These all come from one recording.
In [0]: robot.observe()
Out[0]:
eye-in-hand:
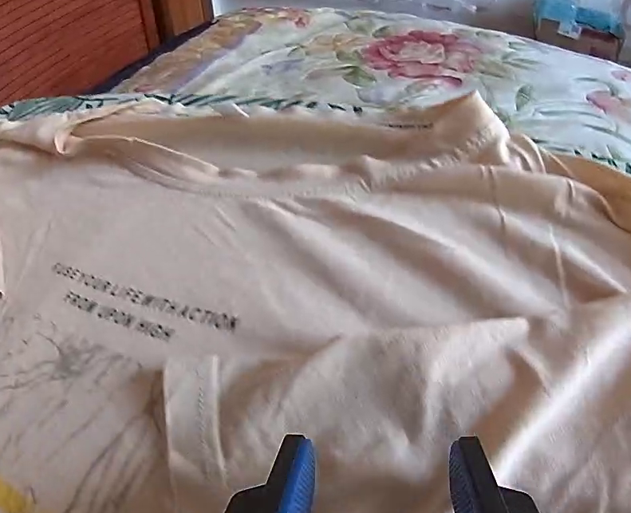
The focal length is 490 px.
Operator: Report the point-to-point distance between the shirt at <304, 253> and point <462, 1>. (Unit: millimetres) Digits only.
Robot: 1814
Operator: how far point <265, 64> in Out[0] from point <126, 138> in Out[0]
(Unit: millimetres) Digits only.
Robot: 825
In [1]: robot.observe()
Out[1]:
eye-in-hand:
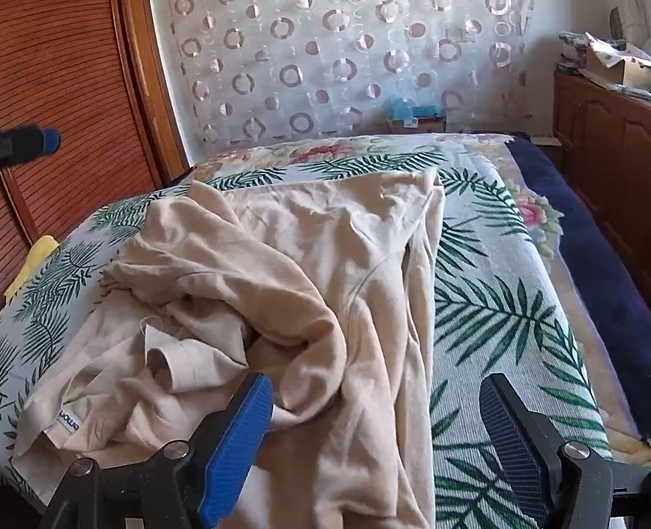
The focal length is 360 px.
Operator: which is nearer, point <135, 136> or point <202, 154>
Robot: point <135, 136>
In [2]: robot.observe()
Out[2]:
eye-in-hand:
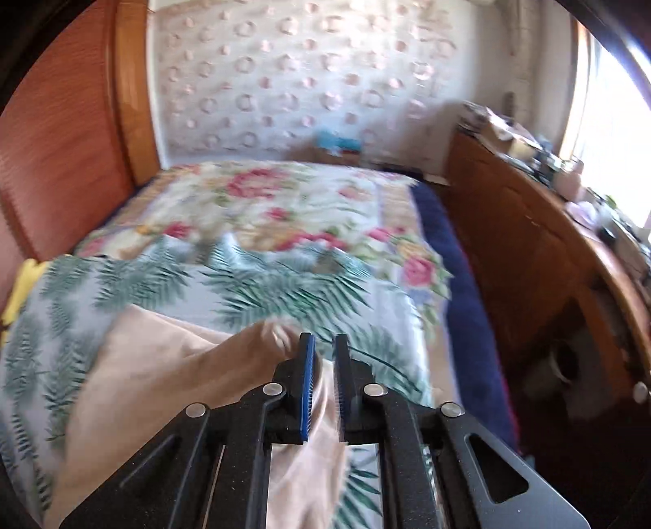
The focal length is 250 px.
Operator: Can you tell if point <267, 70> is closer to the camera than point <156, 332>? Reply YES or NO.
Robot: NO
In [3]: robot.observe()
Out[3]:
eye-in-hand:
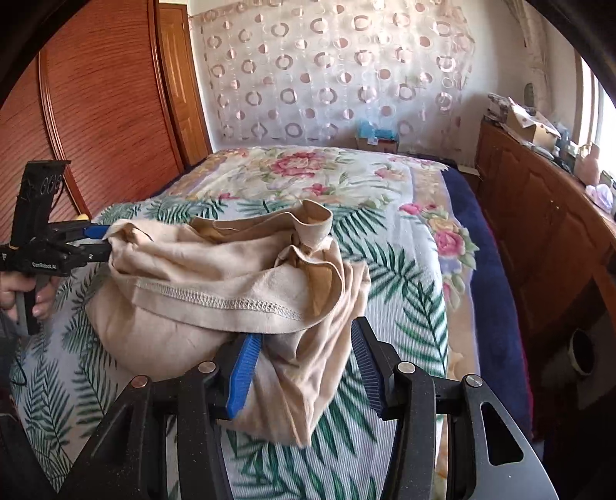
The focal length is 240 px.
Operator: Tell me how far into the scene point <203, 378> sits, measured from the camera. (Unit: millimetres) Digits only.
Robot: 74
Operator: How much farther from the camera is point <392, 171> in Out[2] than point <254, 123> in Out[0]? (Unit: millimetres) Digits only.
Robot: 1371
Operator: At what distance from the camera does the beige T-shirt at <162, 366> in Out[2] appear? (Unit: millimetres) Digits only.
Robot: 170
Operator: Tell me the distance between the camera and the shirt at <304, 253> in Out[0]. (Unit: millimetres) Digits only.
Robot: 194
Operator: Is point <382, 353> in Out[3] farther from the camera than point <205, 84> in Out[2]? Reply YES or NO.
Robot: NO
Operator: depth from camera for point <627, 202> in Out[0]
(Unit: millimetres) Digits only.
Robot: 188
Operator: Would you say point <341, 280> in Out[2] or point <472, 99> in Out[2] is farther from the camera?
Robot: point <472, 99> in Out[2]
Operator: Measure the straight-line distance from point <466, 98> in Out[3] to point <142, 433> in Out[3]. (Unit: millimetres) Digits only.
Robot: 2103
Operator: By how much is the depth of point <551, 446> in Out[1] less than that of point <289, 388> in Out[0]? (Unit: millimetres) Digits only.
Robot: 84
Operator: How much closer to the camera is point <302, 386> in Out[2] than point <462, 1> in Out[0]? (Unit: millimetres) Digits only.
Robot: 1557
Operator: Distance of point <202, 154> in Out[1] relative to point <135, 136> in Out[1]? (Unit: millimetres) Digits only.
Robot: 1070
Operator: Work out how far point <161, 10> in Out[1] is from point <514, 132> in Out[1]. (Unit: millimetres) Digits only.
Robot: 2335
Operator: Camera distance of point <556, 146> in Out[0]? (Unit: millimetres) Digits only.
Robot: 731
